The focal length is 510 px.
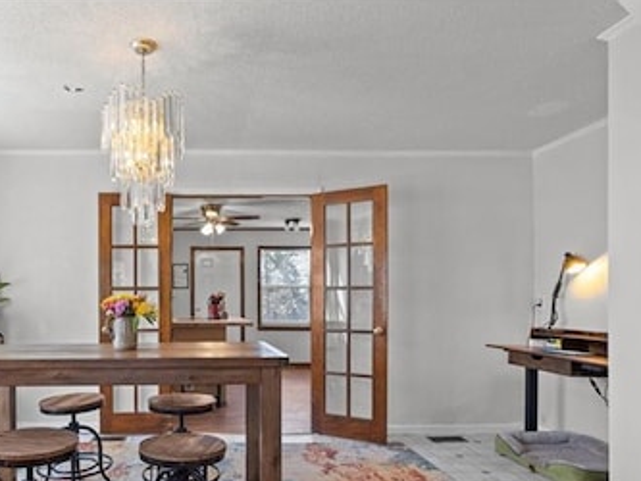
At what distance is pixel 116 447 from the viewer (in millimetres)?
3648

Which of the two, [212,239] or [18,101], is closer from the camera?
[18,101]

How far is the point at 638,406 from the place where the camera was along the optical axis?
8.86 ft

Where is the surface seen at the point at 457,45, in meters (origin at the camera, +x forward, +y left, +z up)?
(3.10, -0.66, 1.00)

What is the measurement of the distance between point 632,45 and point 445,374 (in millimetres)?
2878

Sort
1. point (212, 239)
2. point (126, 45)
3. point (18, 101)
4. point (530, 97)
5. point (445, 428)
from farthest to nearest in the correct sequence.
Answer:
point (212, 239), point (445, 428), point (530, 97), point (18, 101), point (126, 45)

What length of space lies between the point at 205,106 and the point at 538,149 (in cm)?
305

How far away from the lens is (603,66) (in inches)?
140

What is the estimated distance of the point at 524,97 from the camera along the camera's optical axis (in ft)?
13.0

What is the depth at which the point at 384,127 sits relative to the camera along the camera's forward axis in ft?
14.5

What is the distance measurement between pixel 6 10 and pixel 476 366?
176 inches

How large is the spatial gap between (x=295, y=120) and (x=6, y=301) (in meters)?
2.96

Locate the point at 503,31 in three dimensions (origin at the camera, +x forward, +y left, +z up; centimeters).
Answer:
(301, -85, 101)

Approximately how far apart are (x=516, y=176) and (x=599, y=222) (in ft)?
3.07

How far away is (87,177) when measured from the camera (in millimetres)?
4422

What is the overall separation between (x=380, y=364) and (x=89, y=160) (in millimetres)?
3120

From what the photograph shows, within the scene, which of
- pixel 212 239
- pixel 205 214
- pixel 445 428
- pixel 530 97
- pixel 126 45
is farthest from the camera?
pixel 212 239

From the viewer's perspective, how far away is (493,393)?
495 cm

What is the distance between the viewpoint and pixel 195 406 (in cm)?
269

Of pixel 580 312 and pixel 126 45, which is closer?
pixel 126 45

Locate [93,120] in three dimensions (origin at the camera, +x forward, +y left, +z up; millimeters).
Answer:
(3711, 1716, 908)

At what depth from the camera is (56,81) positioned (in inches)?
119
